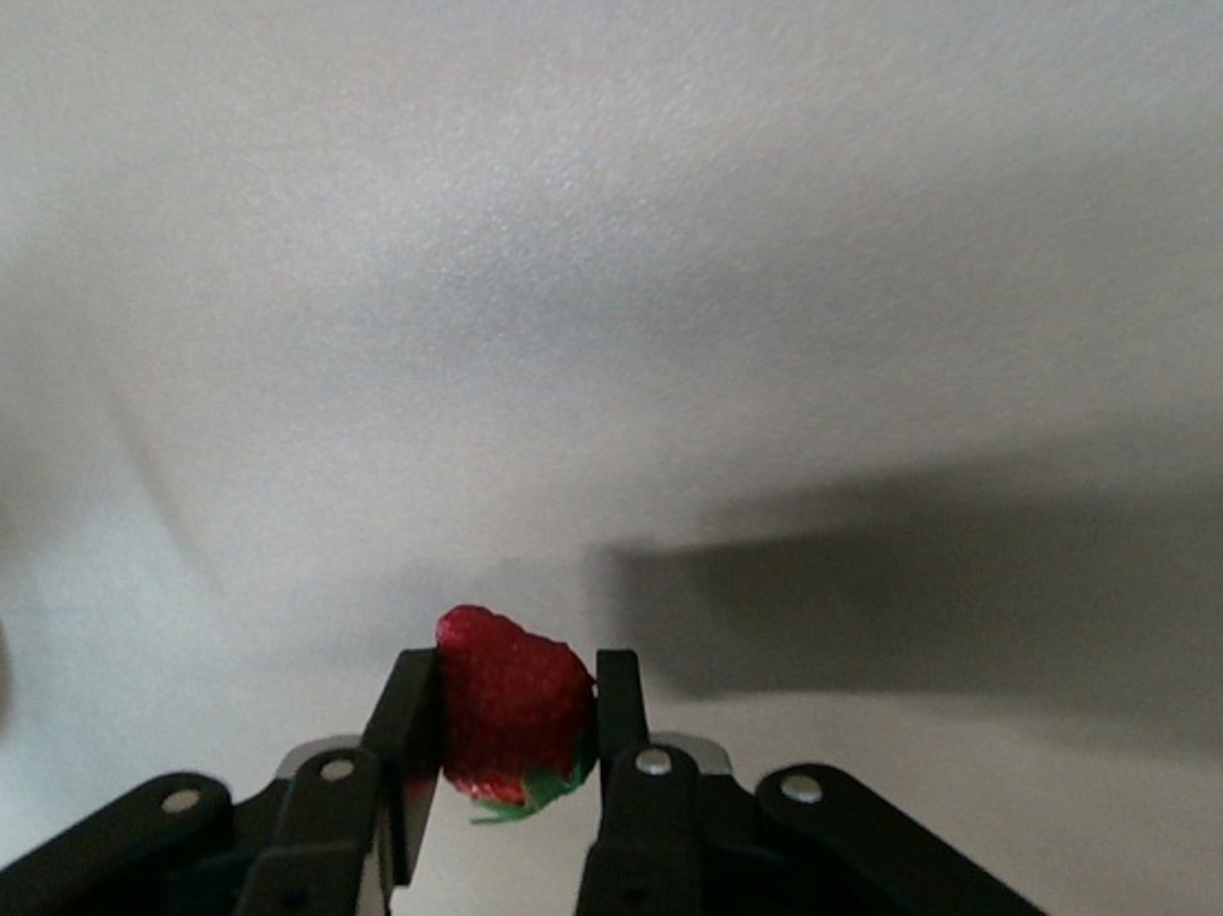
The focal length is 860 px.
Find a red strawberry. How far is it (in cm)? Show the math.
Location: (517, 694)
Edge pixels: (515, 623), (515, 817)
Apparent size = 817 - 623 = 194 px
Real size ~ 3.3 cm
Distance from the camera = focal length * real size / apparent size = 860 * 3.3 / 194 = 14.6 cm
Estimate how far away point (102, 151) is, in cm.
21.8
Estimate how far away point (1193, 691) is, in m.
0.134
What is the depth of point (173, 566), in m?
0.265
